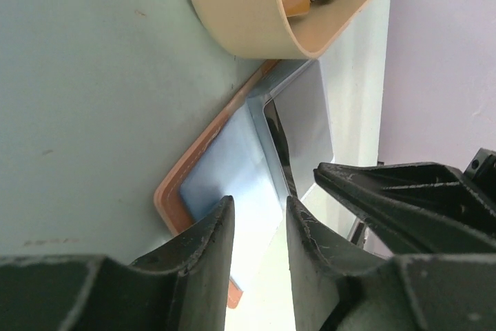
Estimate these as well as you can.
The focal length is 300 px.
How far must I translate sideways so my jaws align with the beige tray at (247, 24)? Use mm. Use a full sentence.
The left/right gap between the gripper fingers and the beige tray at (247, 24) measures 4 mm to the left.

